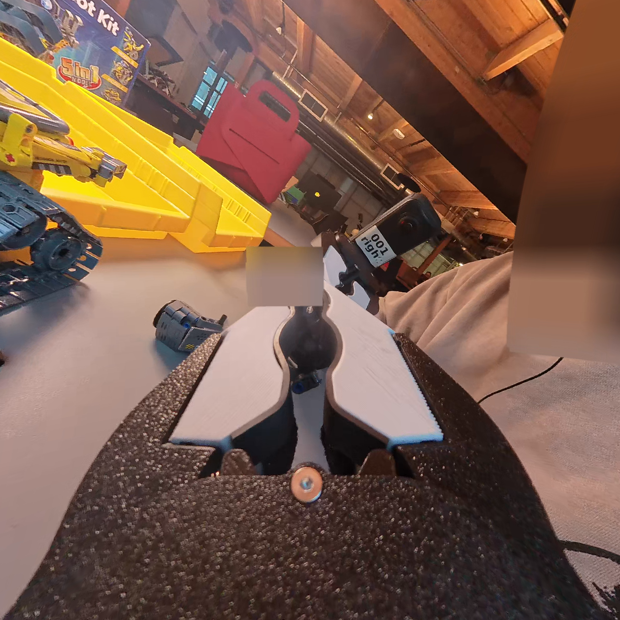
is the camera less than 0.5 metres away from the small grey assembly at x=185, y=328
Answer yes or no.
Yes.
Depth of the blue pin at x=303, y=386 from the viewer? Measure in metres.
0.163 metres.
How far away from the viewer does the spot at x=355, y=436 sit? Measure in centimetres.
6.9 centimetres.
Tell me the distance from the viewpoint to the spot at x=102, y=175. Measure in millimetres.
229 millimetres.
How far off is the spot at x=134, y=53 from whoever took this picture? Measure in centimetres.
50.7 centimetres.
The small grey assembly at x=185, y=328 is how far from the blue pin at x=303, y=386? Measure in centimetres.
12.5 centimetres.
